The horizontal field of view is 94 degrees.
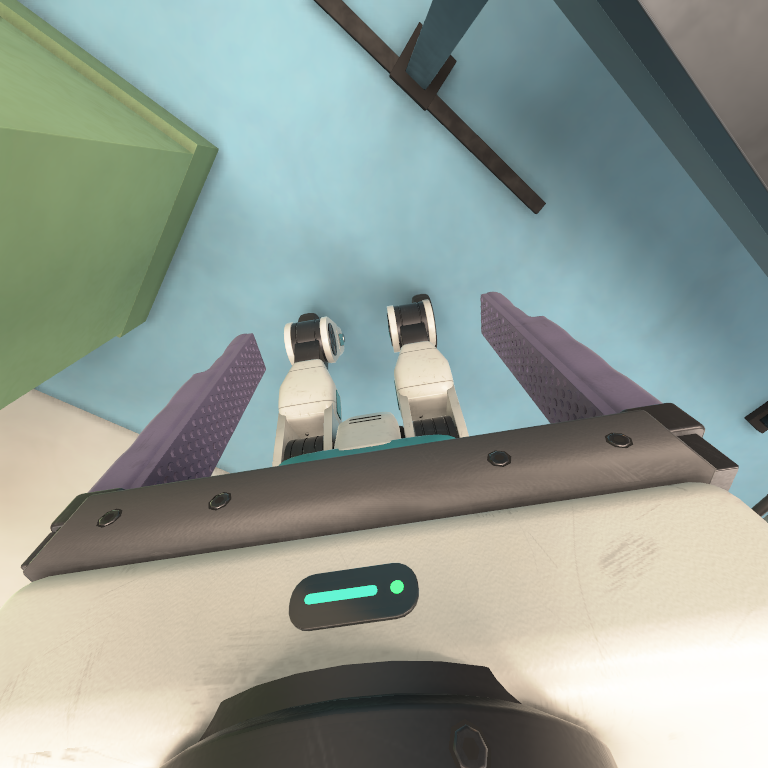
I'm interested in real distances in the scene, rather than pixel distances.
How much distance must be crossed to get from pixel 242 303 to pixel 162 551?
134.3 centimetres

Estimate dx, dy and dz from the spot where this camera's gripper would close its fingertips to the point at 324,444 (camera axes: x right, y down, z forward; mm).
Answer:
(-107, 147, 484)

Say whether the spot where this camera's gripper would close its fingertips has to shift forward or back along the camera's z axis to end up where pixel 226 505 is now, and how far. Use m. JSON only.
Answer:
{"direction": "back", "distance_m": 0.133}

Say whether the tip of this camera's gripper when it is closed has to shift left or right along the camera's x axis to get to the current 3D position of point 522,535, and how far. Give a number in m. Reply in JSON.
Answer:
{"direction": "right", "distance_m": 0.030}

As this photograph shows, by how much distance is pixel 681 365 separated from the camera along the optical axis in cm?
150.4

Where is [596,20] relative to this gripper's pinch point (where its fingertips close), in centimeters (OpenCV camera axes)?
(22.6, -34.3, 15.9)

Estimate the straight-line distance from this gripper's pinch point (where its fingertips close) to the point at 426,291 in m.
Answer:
1.142

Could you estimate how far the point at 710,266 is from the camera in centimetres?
129.8

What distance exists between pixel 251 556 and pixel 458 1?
77.3 cm

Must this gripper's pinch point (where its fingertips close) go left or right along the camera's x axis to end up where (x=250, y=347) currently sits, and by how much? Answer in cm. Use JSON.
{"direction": "left", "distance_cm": 6.4}

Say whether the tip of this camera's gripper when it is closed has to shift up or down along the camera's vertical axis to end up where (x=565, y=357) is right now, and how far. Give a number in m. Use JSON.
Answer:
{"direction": "down", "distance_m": 0.020}

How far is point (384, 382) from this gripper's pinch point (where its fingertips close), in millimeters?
1270

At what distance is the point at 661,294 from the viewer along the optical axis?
134.3 centimetres

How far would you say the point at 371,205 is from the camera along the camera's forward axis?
3.758 ft

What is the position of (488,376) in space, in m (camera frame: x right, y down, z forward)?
(0.435, -0.031, 1.486)

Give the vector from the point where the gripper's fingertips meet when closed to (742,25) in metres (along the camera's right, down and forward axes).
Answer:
(0.313, -0.275, 0.097)

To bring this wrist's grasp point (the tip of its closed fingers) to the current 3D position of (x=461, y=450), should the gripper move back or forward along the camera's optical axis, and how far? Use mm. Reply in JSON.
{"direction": "back", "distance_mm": 130}

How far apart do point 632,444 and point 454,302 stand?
4.283 feet

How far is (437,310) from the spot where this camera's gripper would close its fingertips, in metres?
1.171

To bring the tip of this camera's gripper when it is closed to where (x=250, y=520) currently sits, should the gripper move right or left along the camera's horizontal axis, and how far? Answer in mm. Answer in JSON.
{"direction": "left", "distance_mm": 17}
